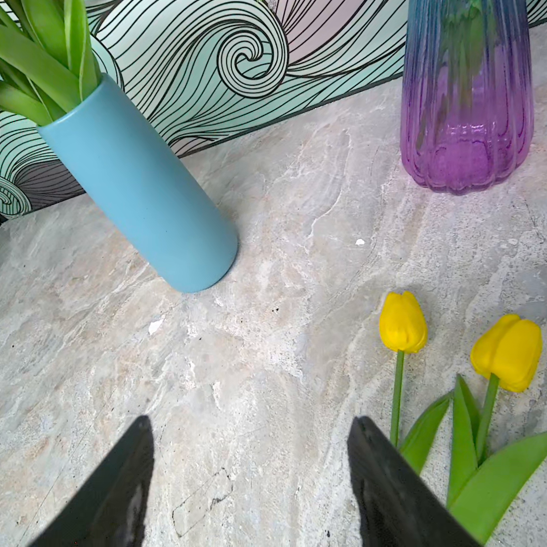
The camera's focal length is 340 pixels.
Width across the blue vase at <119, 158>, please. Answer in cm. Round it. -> 9 centimeters
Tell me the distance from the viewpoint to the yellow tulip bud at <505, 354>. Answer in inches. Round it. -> 9 inches
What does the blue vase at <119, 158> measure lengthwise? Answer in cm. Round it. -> 21 centimeters
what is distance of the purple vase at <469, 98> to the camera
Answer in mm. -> 264 millimeters
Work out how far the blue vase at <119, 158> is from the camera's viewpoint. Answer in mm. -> 284 millimeters
